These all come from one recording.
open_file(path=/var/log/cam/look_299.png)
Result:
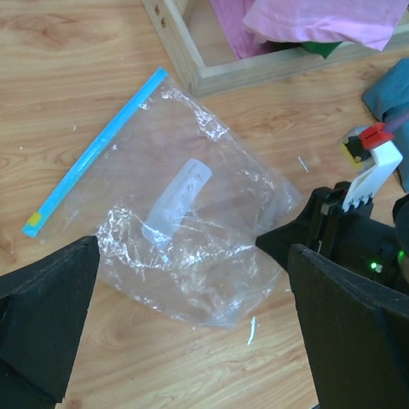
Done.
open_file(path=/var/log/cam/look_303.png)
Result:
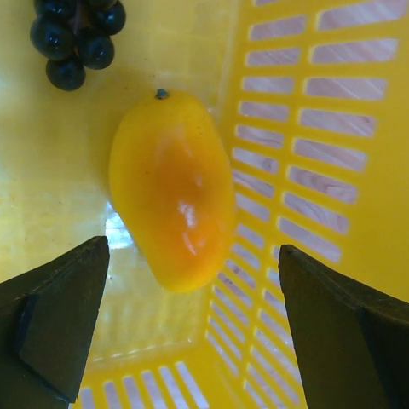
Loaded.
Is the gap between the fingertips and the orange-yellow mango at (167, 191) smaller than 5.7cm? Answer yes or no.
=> yes
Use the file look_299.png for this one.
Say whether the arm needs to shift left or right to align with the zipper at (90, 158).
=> The answer is left.
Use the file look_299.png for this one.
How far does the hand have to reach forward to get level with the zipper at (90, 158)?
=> 21.4cm.
